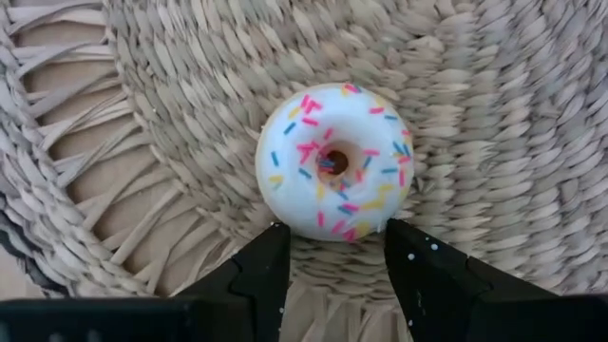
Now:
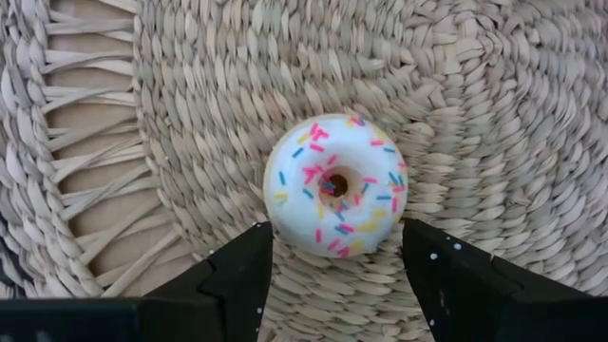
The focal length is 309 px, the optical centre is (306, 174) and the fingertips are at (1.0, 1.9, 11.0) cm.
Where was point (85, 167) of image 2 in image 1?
[72, 130]
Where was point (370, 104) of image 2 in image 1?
[369, 24]
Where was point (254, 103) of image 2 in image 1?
[239, 39]
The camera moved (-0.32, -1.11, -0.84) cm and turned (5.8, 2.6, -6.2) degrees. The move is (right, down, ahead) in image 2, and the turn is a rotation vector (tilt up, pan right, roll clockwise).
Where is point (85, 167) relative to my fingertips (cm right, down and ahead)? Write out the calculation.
Same point in image 1: (72, 130)
Lens distortion: small
With the camera's turn undone = (72, 130) rotated by (-5.8, -2.6, 6.2) degrees = (57, 134)
Shift in y = 134 - 167 = -33 px
Pixels from centre = 134 - 174 = -40 px
Depth = (focal length * move down - pixels from centre * move ahead) / shift = (309 * (-1.11) - (-40) * (-0.84)) / (-33) = (-342.99 - 33.6) / (-33) = -376.59 / (-33) = 11.4 cm
Right of the camera = (x - centre x) * depth / focal length = (85 - 306) * 11.4 / 309 = -8.2 cm
Down from the camera = (y - centre y) * depth / focal length = (167 - 174) * 11.4 / 309 = -0.3 cm
Offset = (right, down, depth) - fingertips = (-8.2, -0.3, 11.4) - (1.0, 1.9, 11.0) = (-9.2, -2.2, 0.4) cm
Between the fingers? no
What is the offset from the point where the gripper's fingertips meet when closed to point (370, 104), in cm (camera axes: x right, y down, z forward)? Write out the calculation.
Same point in image 1: (369, 24)
Lens distortion: small
With the camera's turn undone = (369, 24) rotated by (-5.8, -2.6, 6.2) degrees = (366, 68)
Shift in y = 68 - 104 = -36 px
Pixels from centre = 68 - 174 = -106 px
Depth = (focal length * move down - pixels from centre * move ahead) / shift = (309 * (-1.11) - (-106) * (-0.84)) / (-36) = (-342.99 - 89.04) / (-36) = -432.03 / (-36) = 12.0 cm
Right of the camera = (x - centre x) * depth / focal length = (370 - 306) * 12.0 / 309 = 2.5 cm
Down from the camera = (y - centre y) * depth / focal length = (104 - 174) * 12.0 / 309 = -2.7 cm
Offset = (right, down, depth) - fingertips = (2.5, -2.7, 12.0) - (1.0, 1.9, 11.0) = (1.5, -4.6, 1.0) cm
Between the fingers? no
